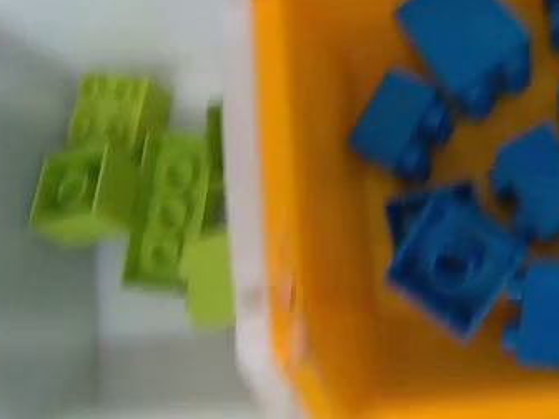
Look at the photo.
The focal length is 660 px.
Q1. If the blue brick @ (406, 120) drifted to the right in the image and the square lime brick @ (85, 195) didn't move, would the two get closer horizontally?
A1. no

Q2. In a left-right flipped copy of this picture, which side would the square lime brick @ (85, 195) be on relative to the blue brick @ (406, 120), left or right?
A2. right

